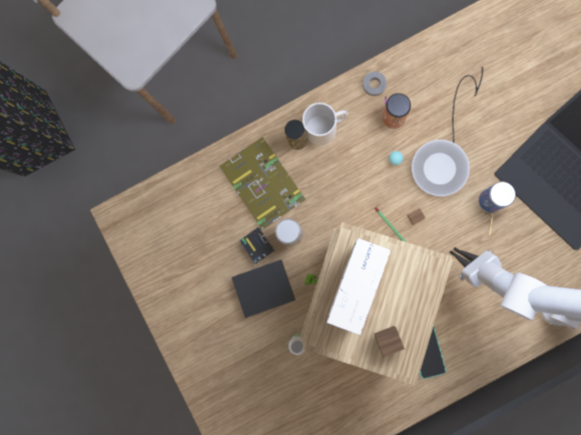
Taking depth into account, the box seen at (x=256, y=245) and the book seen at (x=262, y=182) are 0.6 ft apart.
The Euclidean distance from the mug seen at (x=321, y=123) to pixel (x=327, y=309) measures 2.1 ft.
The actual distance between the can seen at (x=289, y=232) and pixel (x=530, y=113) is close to 2.5 ft.
